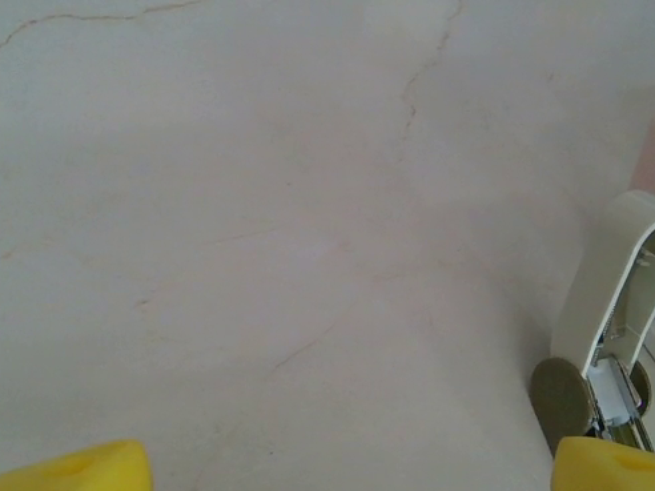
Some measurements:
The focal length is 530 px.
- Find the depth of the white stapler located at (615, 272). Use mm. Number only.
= 141
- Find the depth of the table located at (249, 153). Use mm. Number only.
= 202
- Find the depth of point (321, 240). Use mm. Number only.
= 189
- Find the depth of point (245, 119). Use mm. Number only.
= 210
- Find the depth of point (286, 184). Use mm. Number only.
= 199
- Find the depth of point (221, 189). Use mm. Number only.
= 190
